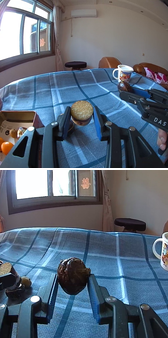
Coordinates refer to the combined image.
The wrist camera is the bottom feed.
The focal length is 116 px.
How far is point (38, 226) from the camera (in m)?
1.37
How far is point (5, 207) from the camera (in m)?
1.01
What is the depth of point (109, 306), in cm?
7.1
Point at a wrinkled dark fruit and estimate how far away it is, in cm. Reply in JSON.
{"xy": [72, 275], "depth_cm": 10.7}
